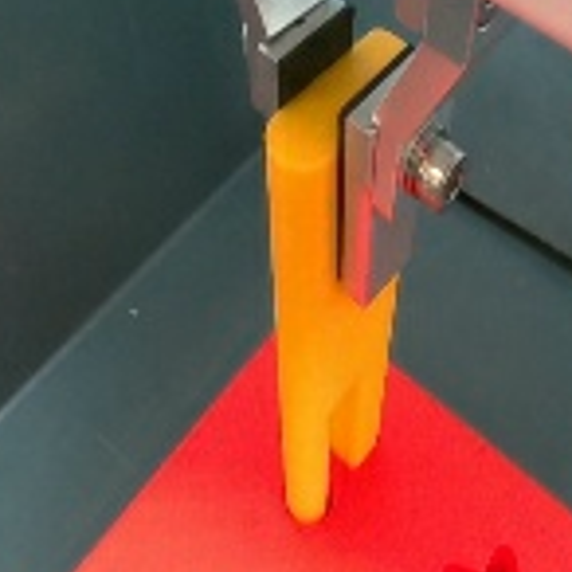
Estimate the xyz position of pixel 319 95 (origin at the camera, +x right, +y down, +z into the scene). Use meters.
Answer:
(0.007, -0.029, 0.130)

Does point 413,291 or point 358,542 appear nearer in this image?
point 358,542

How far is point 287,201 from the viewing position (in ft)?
0.421

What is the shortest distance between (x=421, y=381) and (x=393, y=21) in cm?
17.4

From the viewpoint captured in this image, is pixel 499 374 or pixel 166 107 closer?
pixel 499 374

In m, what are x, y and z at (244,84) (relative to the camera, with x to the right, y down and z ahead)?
(-0.023, -0.086, 0.361)

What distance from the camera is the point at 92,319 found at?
0.315 metres

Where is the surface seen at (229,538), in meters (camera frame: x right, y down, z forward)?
(-0.019, 0.064, 0.202)

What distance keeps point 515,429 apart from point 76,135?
22.8 centimetres

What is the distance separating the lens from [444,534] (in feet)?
0.664

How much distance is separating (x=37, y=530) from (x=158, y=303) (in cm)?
10.4

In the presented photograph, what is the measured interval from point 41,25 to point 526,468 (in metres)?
0.256

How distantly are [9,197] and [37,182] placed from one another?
13 mm

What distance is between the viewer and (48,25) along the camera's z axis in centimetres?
27.0

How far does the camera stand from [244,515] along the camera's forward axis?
0.678 ft

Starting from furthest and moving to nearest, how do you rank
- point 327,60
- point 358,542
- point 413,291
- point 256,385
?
point 413,291 → point 256,385 → point 358,542 → point 327,60

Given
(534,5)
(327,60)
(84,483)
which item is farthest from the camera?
(84,483)

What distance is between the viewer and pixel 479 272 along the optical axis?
0.332 m

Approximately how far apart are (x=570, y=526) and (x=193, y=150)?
23.7cm

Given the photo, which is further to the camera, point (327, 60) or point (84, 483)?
point (84, 483)

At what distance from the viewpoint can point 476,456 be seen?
21.8cm

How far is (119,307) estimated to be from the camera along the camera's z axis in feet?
1.048

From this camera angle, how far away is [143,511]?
0.681ft
